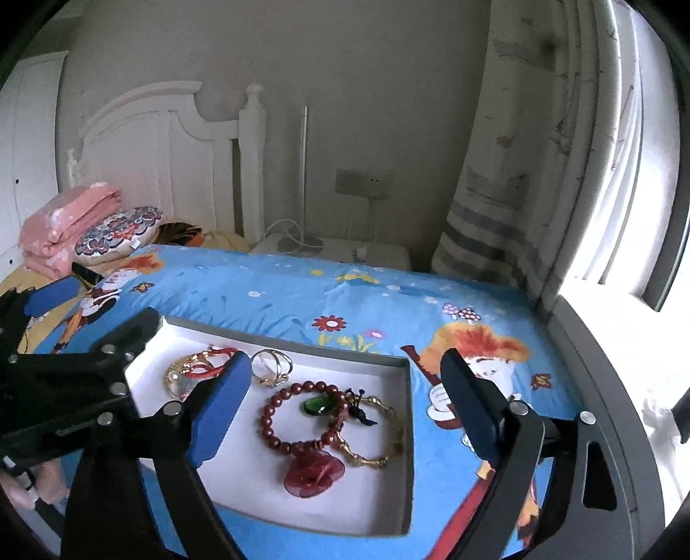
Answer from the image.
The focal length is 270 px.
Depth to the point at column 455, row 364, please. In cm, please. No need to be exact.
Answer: Roughly 9cm.
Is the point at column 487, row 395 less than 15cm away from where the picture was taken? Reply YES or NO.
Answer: YES
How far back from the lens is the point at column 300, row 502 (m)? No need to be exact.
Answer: Approximately 0.15m.
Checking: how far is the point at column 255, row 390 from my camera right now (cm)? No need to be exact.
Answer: Somewhere near 24cm.
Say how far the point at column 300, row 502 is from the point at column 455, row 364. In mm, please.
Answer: approx 166mm
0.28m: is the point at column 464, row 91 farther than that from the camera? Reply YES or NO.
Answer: YES
